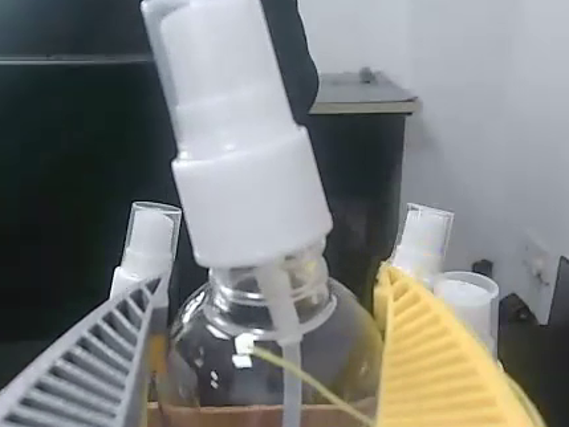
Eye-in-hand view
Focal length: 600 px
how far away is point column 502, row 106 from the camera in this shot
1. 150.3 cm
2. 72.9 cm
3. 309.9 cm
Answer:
1. 150.3 cm
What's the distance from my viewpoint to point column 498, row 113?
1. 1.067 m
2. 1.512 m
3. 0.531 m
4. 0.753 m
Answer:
2. 1.512 m
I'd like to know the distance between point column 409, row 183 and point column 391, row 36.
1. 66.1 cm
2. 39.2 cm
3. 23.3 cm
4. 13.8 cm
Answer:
2. 39.2 cm
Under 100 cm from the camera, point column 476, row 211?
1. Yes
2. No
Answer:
2. No
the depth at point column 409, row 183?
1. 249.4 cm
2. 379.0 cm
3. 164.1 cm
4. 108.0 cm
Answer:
3. 164.1 cm
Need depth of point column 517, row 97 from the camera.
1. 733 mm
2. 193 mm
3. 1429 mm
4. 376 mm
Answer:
3. 1429 mm
